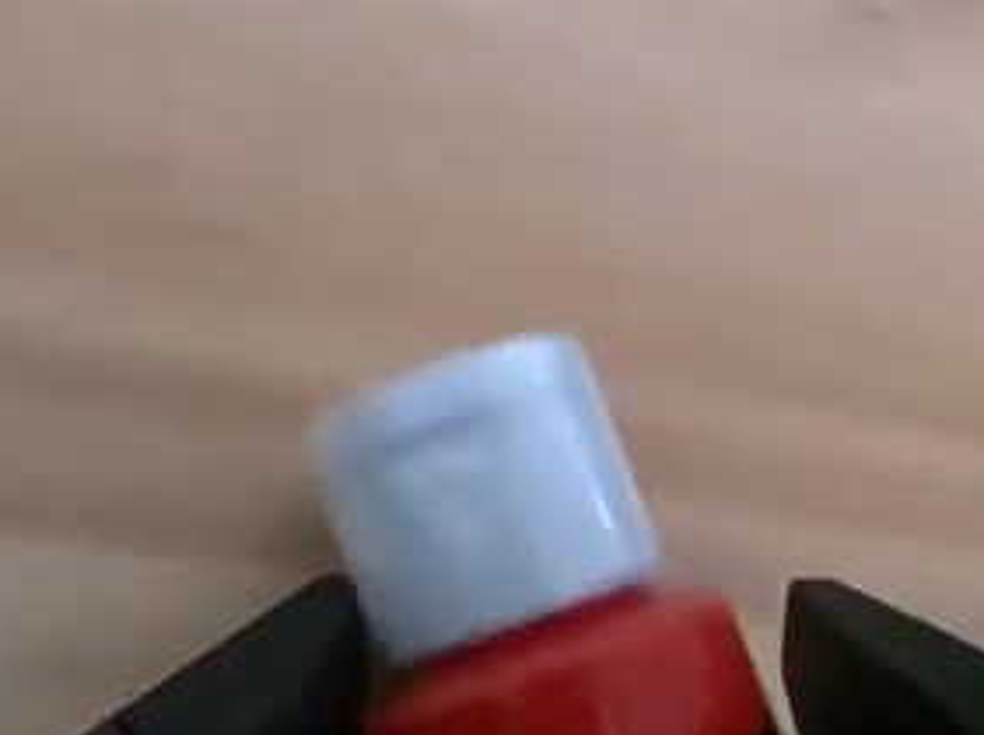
The white cap at x=467, y=488 has a width of 2.7 centimeters.
The scene depth at the red paint bottle at x=555, y=719 is 9.0 centimeters.
The picture puts the white cap at x=467, y=488 at a depth of 9.6 centimeters.
